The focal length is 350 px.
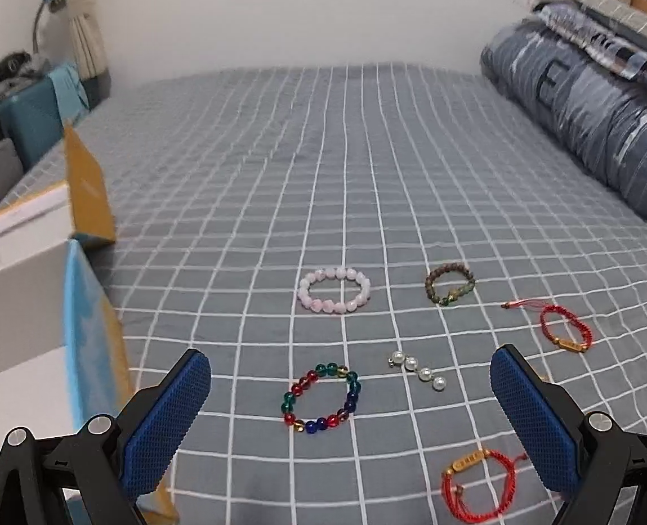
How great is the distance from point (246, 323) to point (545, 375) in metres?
0.30

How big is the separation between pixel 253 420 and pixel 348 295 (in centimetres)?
16.4

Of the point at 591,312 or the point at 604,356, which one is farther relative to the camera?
the point at 591,312

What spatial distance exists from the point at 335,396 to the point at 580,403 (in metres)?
0.23

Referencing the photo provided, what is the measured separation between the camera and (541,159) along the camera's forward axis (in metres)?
0.66

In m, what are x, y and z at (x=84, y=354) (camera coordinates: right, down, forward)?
(-0.167, 0.064, 0.192)

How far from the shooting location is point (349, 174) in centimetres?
59.6

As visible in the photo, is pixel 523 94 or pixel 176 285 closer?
pixel 176 285

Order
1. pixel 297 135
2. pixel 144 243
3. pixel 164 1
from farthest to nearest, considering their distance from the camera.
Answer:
pixel 164 1 > pixel 297 135 > pixel 144 243

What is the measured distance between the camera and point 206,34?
3.187 feet

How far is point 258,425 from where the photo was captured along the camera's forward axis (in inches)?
10.12

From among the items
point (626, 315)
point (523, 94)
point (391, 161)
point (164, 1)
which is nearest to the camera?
point (626, 315)

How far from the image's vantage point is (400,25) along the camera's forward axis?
3.111 ft

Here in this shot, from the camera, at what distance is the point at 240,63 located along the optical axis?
1050 millimetres

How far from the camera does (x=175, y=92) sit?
97.4 centimetres

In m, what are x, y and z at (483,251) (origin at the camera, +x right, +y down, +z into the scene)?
(0.205, -0.014, 0.413)

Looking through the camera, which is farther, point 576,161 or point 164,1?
point 164,1

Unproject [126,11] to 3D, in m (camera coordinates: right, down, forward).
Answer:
(-0.751, -0.911, 0.866)

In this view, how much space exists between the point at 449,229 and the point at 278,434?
34.7 cm

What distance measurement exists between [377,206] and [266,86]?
69.6 centimetres

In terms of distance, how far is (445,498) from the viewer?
0.651 ft

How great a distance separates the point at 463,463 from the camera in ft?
0.70

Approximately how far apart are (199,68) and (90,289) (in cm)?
110.2
